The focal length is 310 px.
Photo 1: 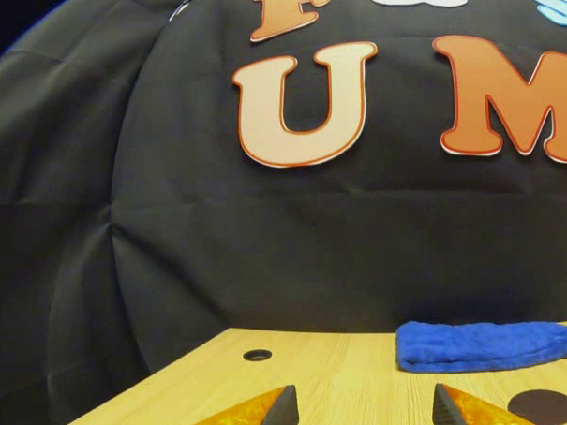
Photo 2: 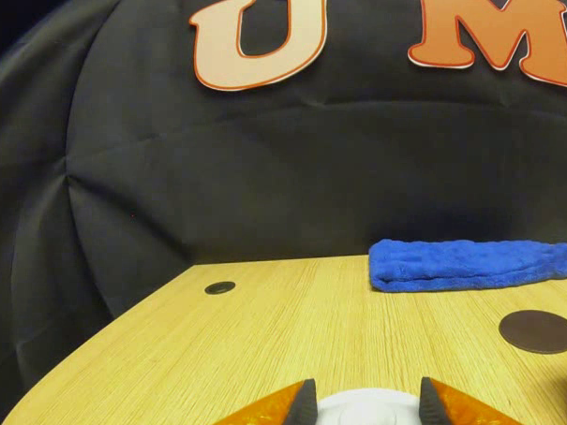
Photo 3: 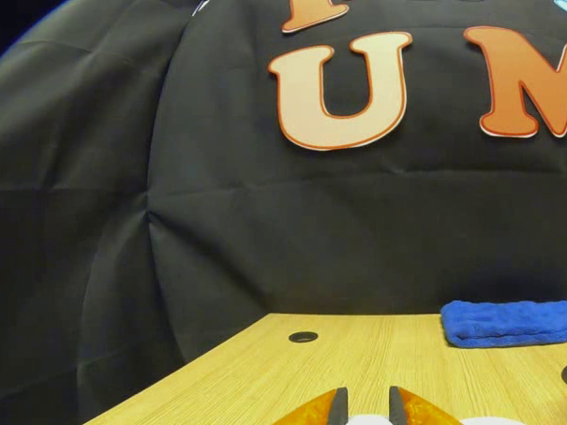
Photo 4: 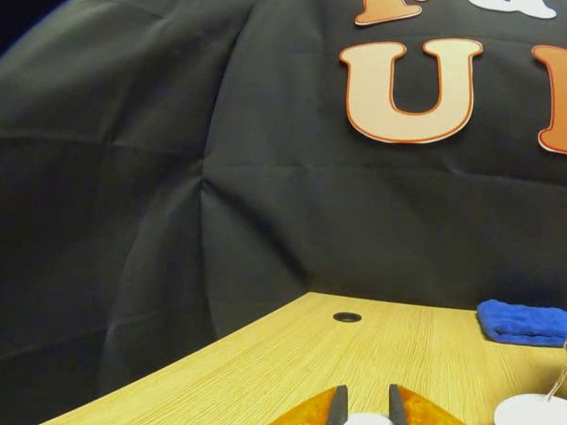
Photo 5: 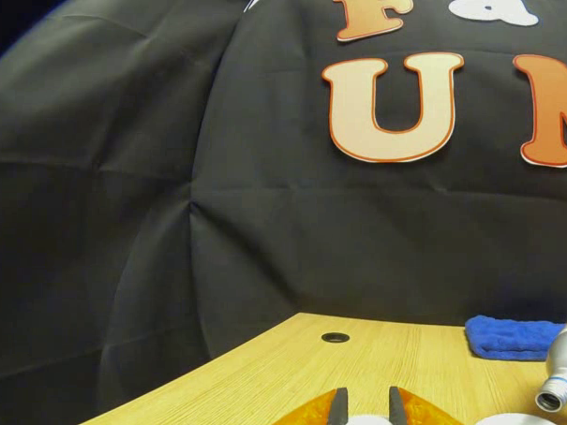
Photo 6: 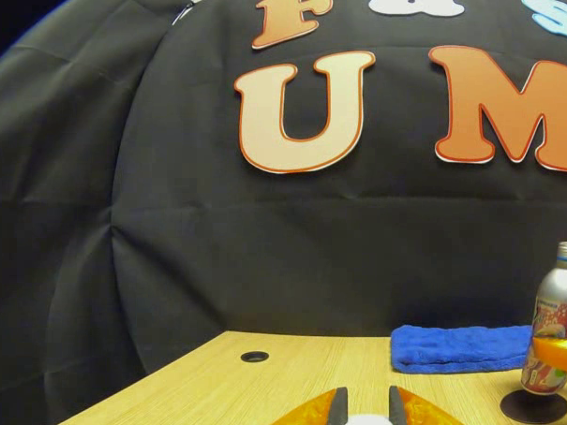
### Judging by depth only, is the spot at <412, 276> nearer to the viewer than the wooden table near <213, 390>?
no

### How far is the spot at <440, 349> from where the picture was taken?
Its depth is about 40.3 cm.

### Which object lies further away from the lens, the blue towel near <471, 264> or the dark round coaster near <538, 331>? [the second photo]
The blue towel is further away.

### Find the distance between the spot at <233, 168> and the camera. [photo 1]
The camera is 63.6 cm from the spot at <233, 168>.

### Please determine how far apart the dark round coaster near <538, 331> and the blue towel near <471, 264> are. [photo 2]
Looks like 18.2 cm.

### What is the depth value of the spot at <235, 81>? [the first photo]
Depth: 64.2 cm.

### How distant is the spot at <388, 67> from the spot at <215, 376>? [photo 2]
Around 57.1 cm.

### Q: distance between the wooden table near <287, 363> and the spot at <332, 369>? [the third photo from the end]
Approximately 6.1 cm.

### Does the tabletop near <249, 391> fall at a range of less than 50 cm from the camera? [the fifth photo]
yes

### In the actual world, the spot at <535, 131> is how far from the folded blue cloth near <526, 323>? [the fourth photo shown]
~44.2 cm

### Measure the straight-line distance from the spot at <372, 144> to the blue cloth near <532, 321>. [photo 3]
Approximately 48.0 cm.

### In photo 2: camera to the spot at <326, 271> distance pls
Somewhere near 52.7 cm.

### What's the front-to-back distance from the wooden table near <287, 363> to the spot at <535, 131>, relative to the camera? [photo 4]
8.2 cm more distance.

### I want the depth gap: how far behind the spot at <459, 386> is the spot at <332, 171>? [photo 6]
28.3 cm more distance.

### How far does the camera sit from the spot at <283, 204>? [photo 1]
60.4 cm, roughly.

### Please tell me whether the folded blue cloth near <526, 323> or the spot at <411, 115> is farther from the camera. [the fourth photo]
The spot at <411, 115> sits farther back.

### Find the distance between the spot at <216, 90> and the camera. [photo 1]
That's 65.5 cm.

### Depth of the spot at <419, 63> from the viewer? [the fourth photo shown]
About 55.1 cm from the camera.

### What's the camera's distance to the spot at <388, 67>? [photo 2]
About 45.4 cm.

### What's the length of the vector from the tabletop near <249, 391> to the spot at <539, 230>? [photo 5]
Close to 61.9 cm.

